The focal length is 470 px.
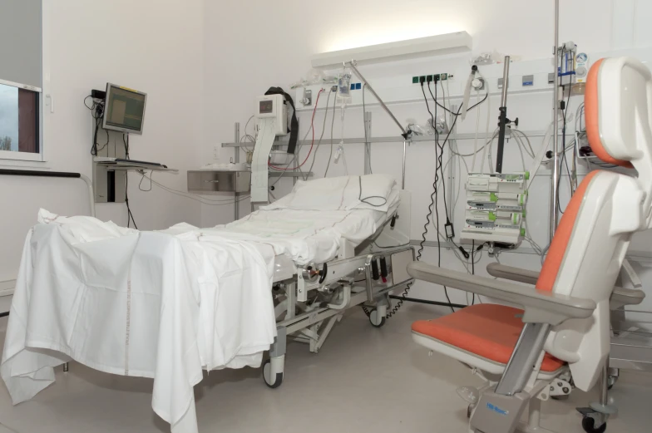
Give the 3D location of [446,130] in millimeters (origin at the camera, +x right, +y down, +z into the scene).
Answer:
(1016, -731, 4012)

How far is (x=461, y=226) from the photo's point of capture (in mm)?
4051

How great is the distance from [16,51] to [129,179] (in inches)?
54.8

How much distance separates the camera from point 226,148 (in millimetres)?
5266

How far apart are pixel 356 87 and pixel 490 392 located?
3.43m

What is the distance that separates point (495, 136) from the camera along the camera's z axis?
12.5ft

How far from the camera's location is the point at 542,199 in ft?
12.1

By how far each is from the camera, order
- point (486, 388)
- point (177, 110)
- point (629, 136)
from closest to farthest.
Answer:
point (629, 136) < point (486, 388) < point (177, 110)

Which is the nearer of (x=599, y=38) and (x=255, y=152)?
(x=599, y=38)

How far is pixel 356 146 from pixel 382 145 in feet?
0.87

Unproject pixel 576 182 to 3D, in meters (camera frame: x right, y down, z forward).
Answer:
(1.77, -0.24, 3.35)

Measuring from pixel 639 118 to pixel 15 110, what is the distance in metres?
4.07

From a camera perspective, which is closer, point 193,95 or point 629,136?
point 629,136

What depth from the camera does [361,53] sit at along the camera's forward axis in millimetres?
4281

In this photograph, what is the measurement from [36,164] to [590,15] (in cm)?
442

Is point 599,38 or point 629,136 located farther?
point 599,38

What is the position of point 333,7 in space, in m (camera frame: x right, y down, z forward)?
(0.07, -2.04, 4.61)

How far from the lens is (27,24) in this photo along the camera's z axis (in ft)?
12.1

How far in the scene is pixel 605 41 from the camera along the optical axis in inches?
138

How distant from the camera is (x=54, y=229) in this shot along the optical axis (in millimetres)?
2057

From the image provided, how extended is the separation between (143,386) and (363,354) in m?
1.30

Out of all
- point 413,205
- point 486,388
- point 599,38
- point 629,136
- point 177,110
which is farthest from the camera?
point 177,110

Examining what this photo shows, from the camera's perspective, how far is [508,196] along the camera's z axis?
3367 mm
